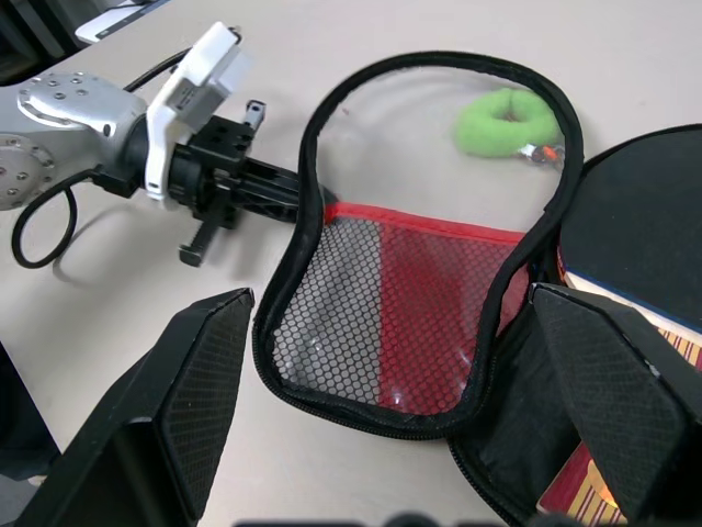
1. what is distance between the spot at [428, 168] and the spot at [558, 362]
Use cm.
I'd say 23.6 centimeters.
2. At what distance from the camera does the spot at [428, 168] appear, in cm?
31.2 centimeters.
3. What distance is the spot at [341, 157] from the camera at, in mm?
It's about 334 millimeters away.
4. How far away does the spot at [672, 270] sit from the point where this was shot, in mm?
Roughly 220 millimeters.
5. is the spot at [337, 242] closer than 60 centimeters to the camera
yes
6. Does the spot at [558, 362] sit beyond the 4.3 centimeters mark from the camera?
yes
